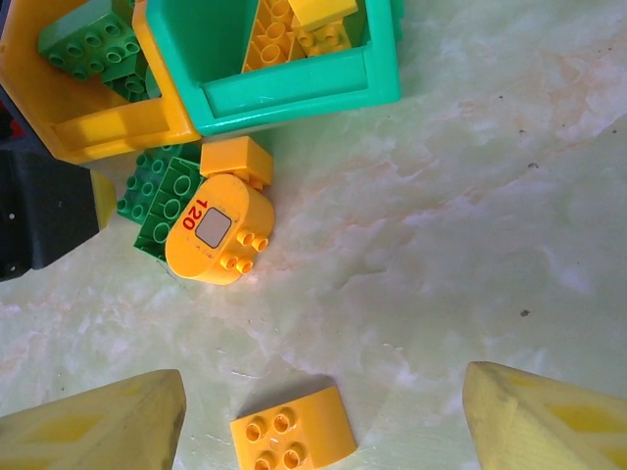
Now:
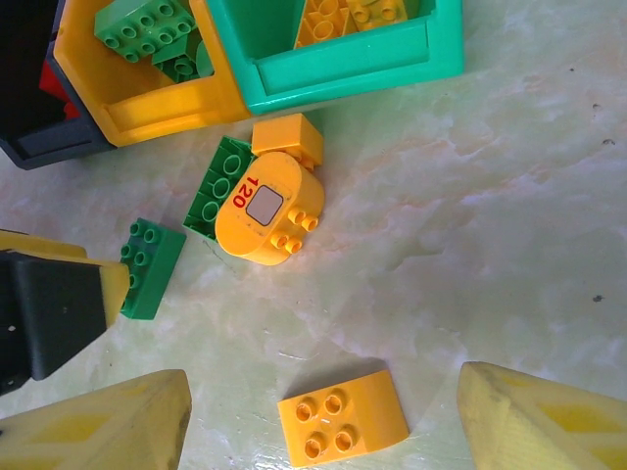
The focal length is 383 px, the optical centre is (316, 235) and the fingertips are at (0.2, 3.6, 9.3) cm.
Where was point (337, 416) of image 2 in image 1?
[285, 434]
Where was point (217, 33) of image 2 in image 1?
[161, 57]
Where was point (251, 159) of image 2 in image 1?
[200, 180]
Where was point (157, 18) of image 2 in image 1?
[103, 37]
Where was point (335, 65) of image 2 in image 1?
[280, 90]
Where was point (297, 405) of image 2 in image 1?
[247, 425]
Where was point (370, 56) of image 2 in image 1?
[313, 82]
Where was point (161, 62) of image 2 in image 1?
[110, 80]
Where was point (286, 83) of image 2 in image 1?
[233, 107]
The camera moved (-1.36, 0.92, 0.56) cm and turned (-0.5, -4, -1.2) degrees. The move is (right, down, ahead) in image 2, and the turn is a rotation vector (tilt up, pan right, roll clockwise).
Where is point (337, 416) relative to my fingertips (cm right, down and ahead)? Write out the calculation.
Same point in image 1: (285, 434)
Lens distortion: small
With the camera's turn undone = (285, 434) rotated by (0.5, 4, 1.2) degrees = (308, 429)
Parallax in x = 308 − 337 = -29 px
Pixels from centre = 308 − 316 = -8 px
Depth = (focal length × move right − pixels from centre × move ahead) / parallax = (383 × (-1.36) − (-8) × 0.56) / (-29) = (-520.88 − (-4.48)) / (-29) = -516.4 / (-29) = 17.8 cm
Right of the camera = (x − centre x) × depth / focal length = (337 − 316) × 17.8 / 383 = 1.0 cm
Down from the camera = (y − centre y) × depth / focal length = (416 − 235) × 17.8 / 383 = 8.4 cm
From the fingertips = (right, down, depth) − fingertips = (1.0, 8.4, 17.8) − (0.2, 3.6, 9.3) = (0.8, 4.8, 8.5) cm
Is that point where the fingertips would close? no
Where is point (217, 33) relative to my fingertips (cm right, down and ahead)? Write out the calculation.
Same point in image 1: (161, 57)
Lens distortion: small
With the camera's turn undone = (161, 57) rotated by (0.5, 4, 1.2) degrees = (194, 55)
Parallax in x = 194 − 217 = -23 px
Pixels from centre = 194 − 316 = -122 px
Depth = (focal length × move right − pixels from centre × move ahead) / parallax = (383 × (-1.36) − (-122) × 0.56) / (-23) = (-520.88 − (-68.32)) / (-23) = -452.56 / (-23) = 19.7 cm
Right of the camera ≈ -5.2 cm
Down from the camera ≈ -10.5 cm
From the fingertips = (right, down, depth) − fingertips = (-5.2, -10.5, 19.7) − (0.2, 3.6, 9.3) = (-5.4, -14.1, 10.4) cm
Is that point where the fingertips would close? no
